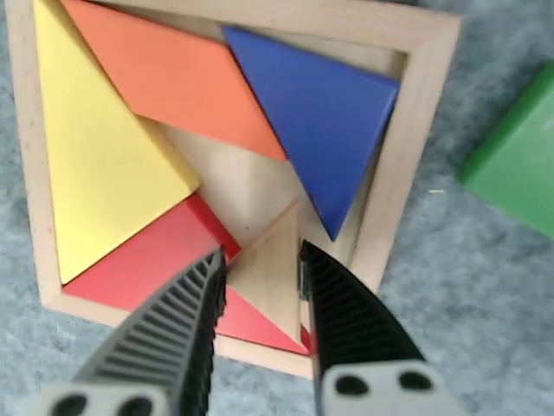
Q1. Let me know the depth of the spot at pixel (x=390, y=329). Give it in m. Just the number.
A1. 0.090

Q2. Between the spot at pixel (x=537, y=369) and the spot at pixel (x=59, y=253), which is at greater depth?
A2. spot at pixel (x=59, y=253)

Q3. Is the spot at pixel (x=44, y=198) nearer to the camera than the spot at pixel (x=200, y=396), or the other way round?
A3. spot at pixel (x=200, y=396)

